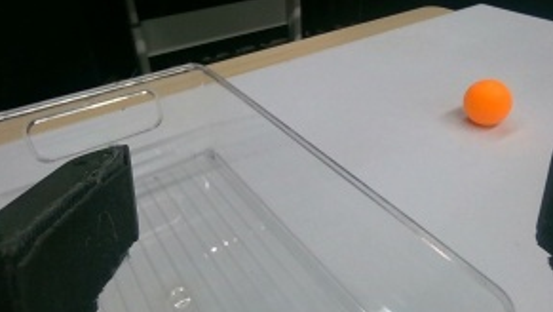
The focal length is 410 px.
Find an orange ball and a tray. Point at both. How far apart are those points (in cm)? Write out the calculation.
Orange ball: at (489, 97), depth ≈ 35.2 cm
Tray: at (282, 269), depth ≈ 24.5 cm
Gap across the image ≈ 20.5 cm
Depth gap = 35.2 − 24.5 = 10.7 cm
Total distance = √(gap across the image² + depth gap²) = √(20.5² + 10.7²) = 23.1 cm
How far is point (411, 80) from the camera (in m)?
0.462
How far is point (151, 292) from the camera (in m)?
0.232
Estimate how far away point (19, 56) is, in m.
1.262
